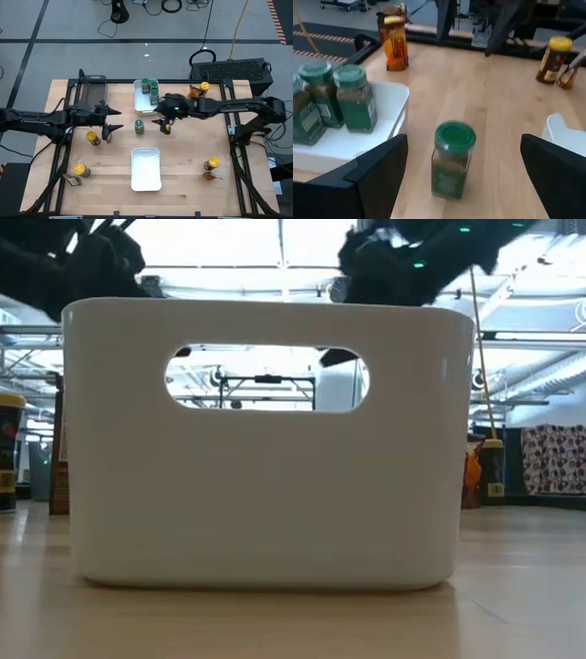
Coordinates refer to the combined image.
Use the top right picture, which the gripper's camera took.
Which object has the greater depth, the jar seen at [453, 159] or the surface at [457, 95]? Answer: the surface at [457, 95]
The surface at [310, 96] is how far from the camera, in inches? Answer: 11.8 inches
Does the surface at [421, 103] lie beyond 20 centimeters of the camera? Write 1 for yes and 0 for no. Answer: 1
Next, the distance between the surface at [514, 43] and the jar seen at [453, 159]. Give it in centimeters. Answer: 57.2 centimeters
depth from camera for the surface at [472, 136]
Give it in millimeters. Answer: 210 millimeters
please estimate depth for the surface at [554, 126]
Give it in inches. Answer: 11.3 inches
